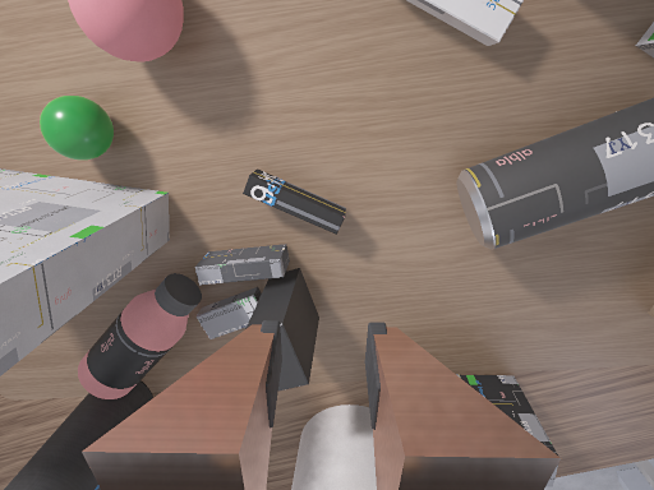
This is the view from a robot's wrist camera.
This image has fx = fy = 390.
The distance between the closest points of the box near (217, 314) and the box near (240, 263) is 19 mm.
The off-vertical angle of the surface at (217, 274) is 90 degrees.
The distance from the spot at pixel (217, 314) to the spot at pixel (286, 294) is 73 mm.
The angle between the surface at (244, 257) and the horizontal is 89 degrees.
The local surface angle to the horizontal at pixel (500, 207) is 15 degrees.
